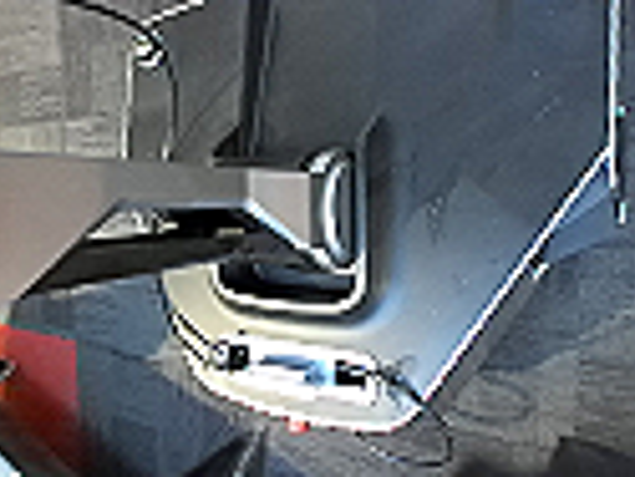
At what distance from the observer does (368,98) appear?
52.5 centimetres

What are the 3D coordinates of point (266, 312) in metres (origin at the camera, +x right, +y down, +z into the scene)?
(-0.061, 0.090, 0.544)

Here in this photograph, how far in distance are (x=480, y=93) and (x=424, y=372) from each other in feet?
0.945

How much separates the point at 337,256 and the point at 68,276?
0.251m

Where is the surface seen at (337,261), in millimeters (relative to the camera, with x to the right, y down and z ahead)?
(21, 23, 449)

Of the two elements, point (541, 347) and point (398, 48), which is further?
point (541, 347)

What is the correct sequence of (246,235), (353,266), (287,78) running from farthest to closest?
(287,78) → (353,266) → (246,235)

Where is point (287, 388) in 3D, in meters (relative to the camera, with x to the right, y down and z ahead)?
(-0.035, 0.175, 0.517)

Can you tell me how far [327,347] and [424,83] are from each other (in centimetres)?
30.9

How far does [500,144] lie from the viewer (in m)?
0.424

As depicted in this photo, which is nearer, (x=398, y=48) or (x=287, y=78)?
(x=398, y=48)

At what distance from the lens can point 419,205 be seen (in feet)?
1.514

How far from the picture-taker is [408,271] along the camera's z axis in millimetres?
464

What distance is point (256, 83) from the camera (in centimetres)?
60.3

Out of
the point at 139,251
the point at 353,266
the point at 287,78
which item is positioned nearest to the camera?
the point at 139,251

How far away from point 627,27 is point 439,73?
354 millimetres

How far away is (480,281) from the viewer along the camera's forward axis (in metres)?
0.428

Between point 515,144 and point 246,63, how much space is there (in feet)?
1.185

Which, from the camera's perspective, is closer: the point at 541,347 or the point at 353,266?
the point at 353,266

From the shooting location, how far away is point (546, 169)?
0.403 meters

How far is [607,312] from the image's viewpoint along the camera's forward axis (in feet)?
2.055

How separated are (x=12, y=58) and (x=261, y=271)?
1220 millimetres

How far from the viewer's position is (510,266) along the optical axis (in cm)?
41.4
